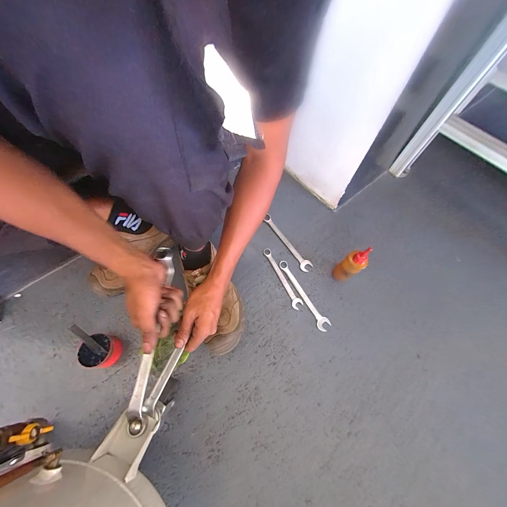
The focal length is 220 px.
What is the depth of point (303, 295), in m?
0.548
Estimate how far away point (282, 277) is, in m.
0.564
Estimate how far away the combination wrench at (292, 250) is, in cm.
61.3
